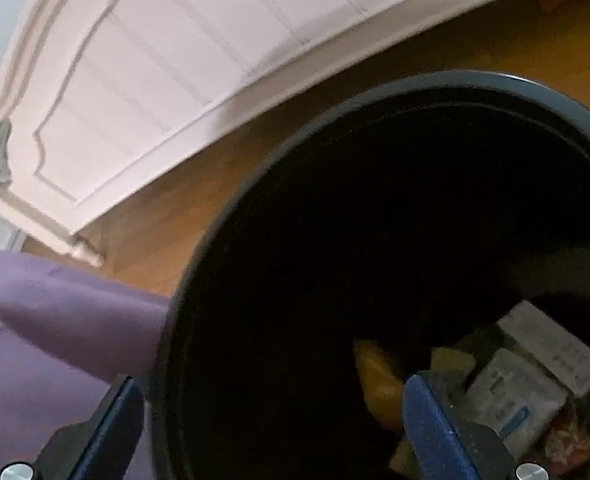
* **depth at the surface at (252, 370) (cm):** 30.8
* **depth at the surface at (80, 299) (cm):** 25.6
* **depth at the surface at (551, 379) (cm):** 32.1
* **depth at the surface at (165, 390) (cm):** 24.7
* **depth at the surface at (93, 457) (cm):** 7.7
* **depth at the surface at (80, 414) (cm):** 19.2
